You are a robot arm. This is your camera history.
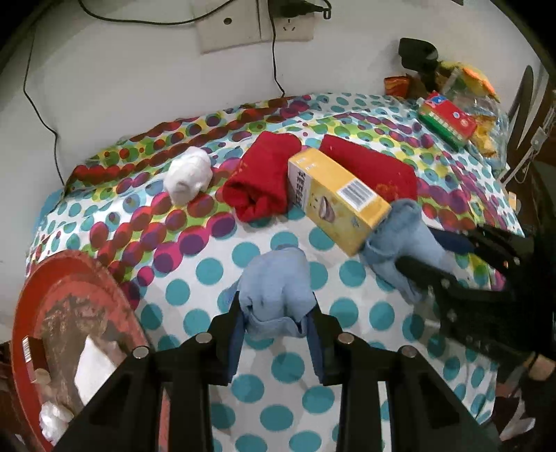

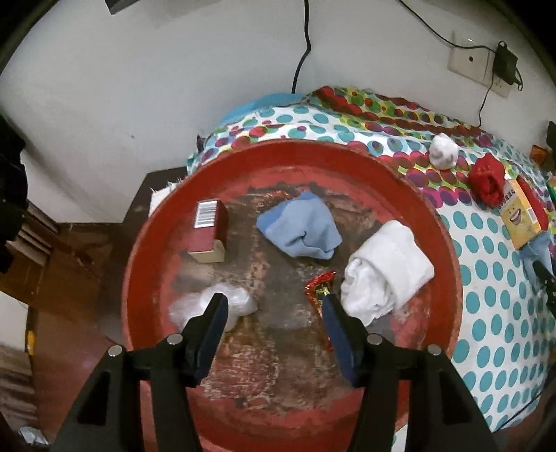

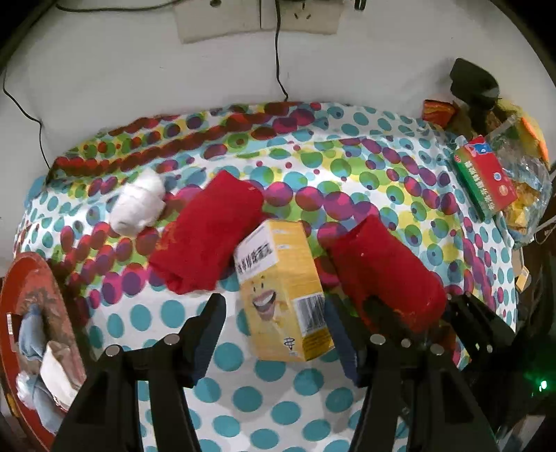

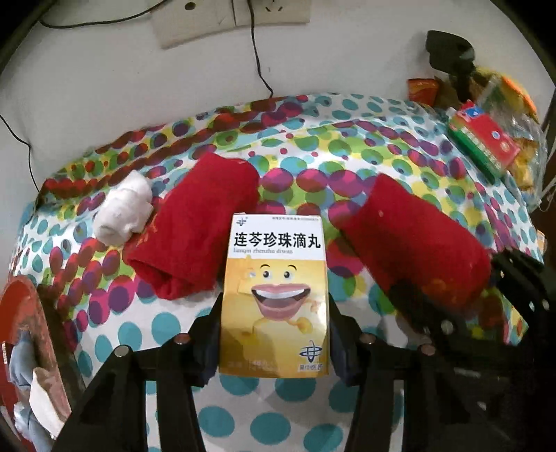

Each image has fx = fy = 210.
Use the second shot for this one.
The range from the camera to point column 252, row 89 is 33 cm.
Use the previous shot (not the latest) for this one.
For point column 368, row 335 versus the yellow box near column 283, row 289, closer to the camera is point column 368, row 335.
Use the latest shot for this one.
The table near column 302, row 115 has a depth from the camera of 22 cm.
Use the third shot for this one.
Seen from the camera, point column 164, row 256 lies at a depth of 12 cm.
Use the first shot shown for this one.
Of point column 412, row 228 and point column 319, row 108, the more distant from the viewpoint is point column 319, row 108.
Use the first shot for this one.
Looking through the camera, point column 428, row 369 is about 5 cm away.
